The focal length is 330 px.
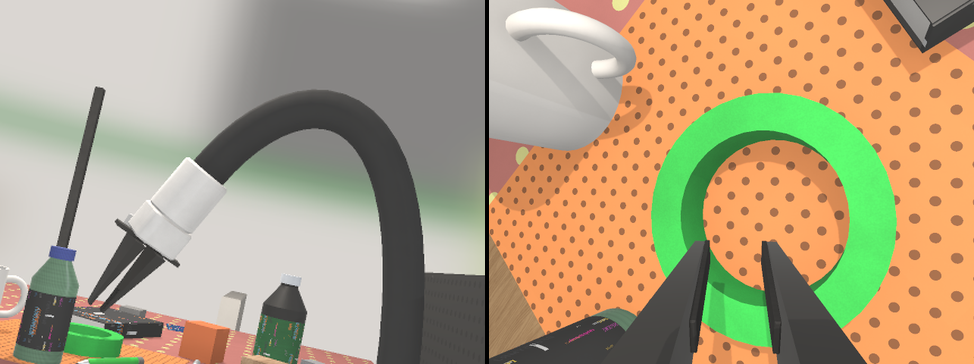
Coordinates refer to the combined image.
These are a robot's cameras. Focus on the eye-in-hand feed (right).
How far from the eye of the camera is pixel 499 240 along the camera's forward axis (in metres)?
0.237

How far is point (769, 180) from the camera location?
16.8cm

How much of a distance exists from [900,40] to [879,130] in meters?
0.042

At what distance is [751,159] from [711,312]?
0.251 ft

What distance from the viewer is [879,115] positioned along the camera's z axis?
5.93 inches

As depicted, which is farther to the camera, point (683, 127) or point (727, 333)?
point (683, 127)

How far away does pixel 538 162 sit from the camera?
0.228 meters

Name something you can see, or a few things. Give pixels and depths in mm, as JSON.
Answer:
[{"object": "mug", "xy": [553, 74], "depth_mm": 161}]

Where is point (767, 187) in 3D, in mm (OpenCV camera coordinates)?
(18, 2, 168)

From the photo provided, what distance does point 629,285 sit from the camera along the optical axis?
19.4 cm

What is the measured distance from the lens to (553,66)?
0.160 meters

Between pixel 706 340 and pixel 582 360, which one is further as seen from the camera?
pixel 706 340

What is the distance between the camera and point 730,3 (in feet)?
0.595

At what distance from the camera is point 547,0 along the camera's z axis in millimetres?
165

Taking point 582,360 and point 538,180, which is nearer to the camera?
point 582,360

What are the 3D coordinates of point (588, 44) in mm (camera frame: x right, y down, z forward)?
(-79, -75, 181)

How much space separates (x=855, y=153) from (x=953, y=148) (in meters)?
0.045

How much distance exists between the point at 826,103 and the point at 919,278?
8.8 centimetres
